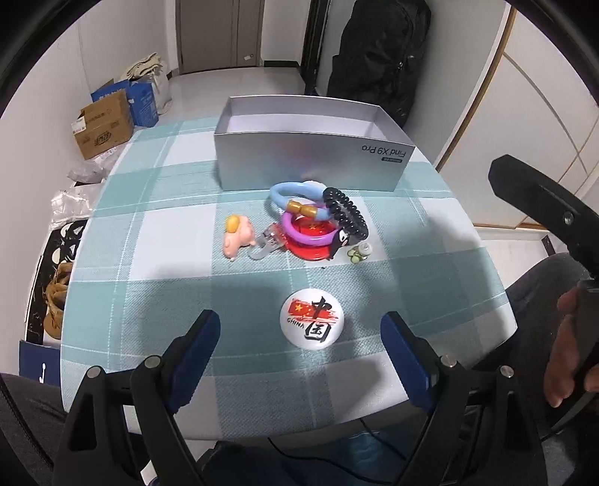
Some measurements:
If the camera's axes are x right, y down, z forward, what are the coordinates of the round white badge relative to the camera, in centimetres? (0.8, 3.9, 14.9)
